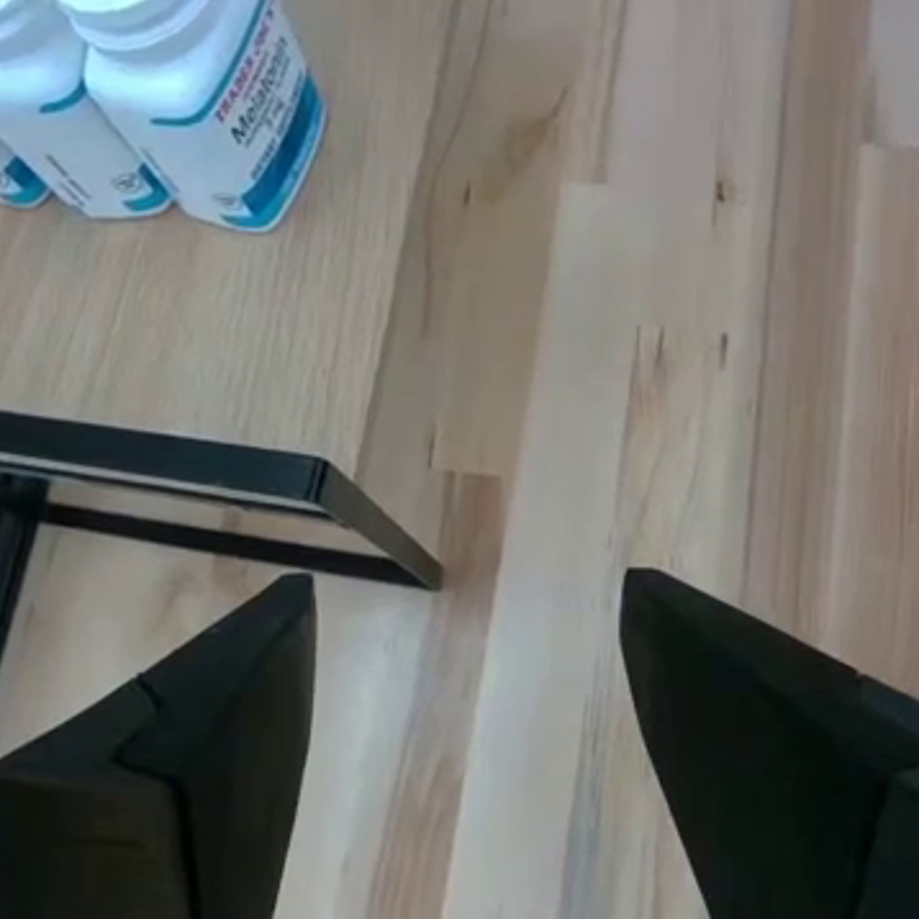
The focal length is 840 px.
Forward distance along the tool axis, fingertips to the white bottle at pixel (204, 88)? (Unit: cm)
Approx. 12.0 centimetres.
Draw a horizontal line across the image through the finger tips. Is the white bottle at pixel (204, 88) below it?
No.
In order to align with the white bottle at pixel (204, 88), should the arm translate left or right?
I'd say left.
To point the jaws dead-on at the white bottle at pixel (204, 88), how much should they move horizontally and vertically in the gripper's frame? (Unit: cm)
It's 5.5 centimetres to the left and 7.3 centimetres up.
